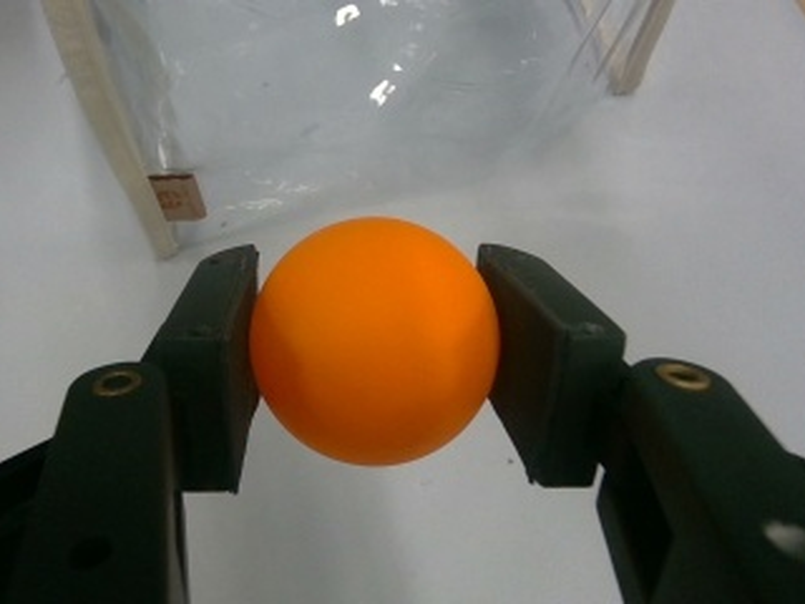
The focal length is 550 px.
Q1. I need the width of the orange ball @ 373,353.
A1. Best guess: 4.1 centimeters.

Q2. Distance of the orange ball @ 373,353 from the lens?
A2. Depth: 8.3 centimeters.

